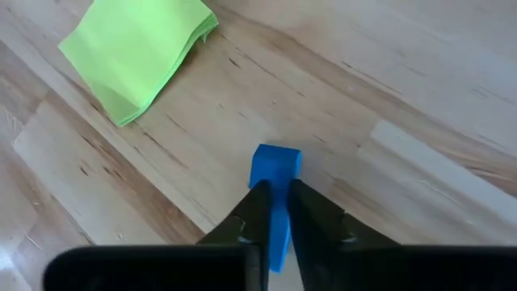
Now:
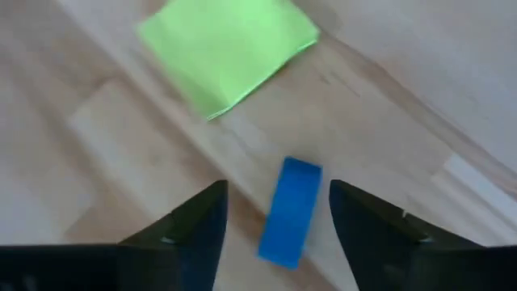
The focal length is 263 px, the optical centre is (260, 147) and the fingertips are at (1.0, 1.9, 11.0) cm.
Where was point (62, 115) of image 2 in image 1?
[8, 141]
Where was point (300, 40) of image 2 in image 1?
[196, 24]
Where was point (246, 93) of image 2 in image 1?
[158, 91]
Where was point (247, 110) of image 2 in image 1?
[165, 109]
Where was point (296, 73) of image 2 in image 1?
[208, 62]
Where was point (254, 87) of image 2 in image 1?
[164, 84]
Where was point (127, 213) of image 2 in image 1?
[62, 230]
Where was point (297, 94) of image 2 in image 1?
[209, 83]
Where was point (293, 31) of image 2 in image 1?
[189, 17]
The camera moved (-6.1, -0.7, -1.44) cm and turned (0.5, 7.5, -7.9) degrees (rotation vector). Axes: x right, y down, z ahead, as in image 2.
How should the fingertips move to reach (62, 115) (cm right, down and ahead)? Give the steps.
Same point in image 1: (8, 141)
Lens distortion: small
With the camera's turn undone = (8, 141) rotated by (-0.5, -7.5, 7.9) degrees = (-64, 100)
Parallax in x = -64 - 62 = -126 px
Pixels from centre = -64 - 260 = -324 px
Depth = (focal length * move right - pixels from centre * move ahead) / parallax = (263 * (-6.1) - (-324) * (-1.44)) / (-126) = (-1604.3 - 466.56) / (-126) = -2070.86 / (-126) = 16.4 cm
Right of the camera ~ -12.5 cm
Down from the camera ~ -2.0 cm
Offset = (right, down, depth) - fingertips = (-12.5, -2.0, 16.4) - (1.0, 1.9, 11.0) = (-13.5, -3.9, 5.4) cm
Between the fingers? no
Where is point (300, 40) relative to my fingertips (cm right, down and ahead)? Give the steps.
Same point in image 1: (196, 24)
Lens distortion: small
With the camera's turn undone = (196, 24) rotated by (-0.5, -7.5, 7.9) degrees = (177, 12)
Parallax in x = 177 - 300 = -123 px
Pixels from centre = 177 - 260 = -83 px
Depth = (focal length * move right - pixels from centre * move ahead) / parallax = (263 * (-6.1) - (-83) * (-1.44)) / (-123) = (-1604.3 - 119.52) / (-123) = -1723.82 / (-123) = 14.0 cm
Right of the camera = (x - centre x) * depth / focal length = (300 - 260) * 14.0 / 263 = 2.1 cm
Down from the camera = (y - centre y) * depth / focal length = (40 - 147) * 14.0 / 263 = -5.7 cm
Offset = (right, down, depth) - fingertips = (2.1, -5.7, 14.0) - (1.0, 1.9, 11.0) = (1.1, -7.6, 3.0) cm
Between the fingers? no
